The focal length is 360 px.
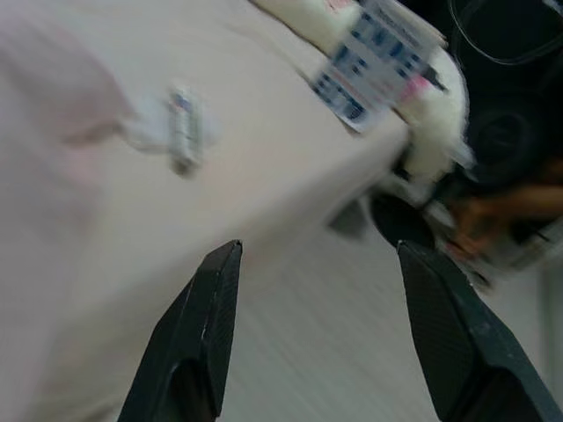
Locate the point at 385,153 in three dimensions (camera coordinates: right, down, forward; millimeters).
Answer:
(231, -124, 806)

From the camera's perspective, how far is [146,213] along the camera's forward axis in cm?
31.7

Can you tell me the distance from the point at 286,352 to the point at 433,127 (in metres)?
0.63

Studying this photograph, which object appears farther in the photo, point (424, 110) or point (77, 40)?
point (424, 110)

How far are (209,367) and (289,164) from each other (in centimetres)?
43.5

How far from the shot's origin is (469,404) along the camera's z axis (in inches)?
2.77

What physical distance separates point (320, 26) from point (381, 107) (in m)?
0.32

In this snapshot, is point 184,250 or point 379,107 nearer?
point 184,250

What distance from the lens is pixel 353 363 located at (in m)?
0.91

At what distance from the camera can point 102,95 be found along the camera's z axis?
0.37 meters

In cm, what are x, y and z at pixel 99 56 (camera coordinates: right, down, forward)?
(-21.0, -17.4, 40.7)

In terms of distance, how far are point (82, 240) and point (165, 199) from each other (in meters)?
0.09

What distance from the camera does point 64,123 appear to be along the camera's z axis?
321 mm

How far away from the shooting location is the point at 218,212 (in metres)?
0.37

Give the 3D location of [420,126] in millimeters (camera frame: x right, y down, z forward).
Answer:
(321, -193, 836)

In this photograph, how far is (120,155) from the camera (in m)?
0.34

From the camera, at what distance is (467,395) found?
0.232ft

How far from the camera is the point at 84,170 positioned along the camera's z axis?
0.998ft

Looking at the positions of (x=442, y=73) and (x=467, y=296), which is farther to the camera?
(x=442, y=73)

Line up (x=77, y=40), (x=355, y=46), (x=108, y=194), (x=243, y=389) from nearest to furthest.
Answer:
1. (x=108, y=194)
2. (x=77, y=40)
3. (x=355, y=46)
4. (x=243, y=389)

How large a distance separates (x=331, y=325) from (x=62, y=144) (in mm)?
806

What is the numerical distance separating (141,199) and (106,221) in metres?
0.04

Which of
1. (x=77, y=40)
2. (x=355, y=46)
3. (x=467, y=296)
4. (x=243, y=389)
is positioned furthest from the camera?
(x=243, y=389)
